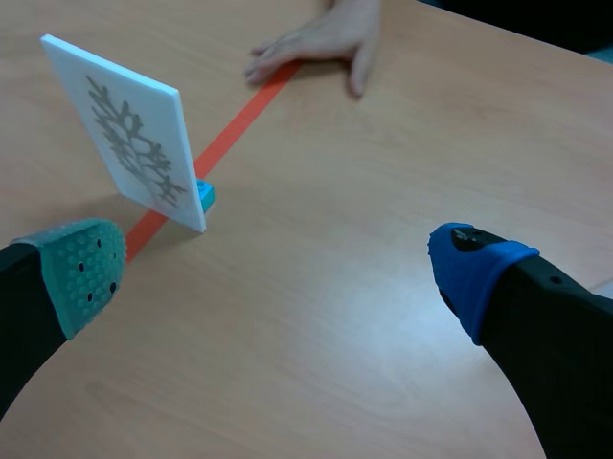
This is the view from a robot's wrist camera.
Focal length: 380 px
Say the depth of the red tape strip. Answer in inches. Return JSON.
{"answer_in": 13.0}
